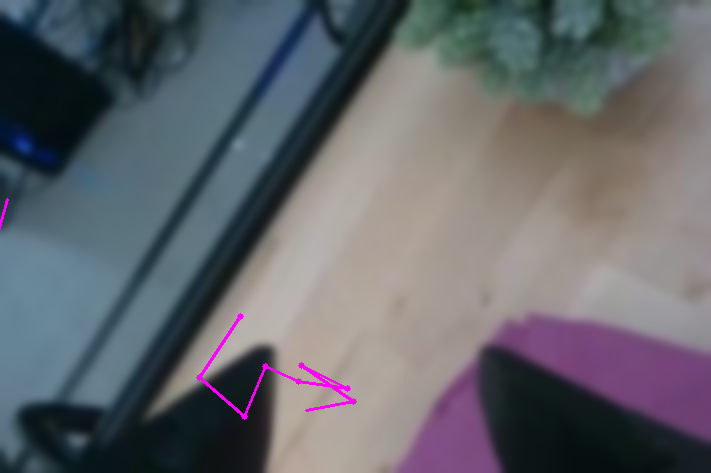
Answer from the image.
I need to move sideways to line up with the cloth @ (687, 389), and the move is 5.0 in to the right.
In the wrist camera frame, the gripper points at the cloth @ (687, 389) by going down.
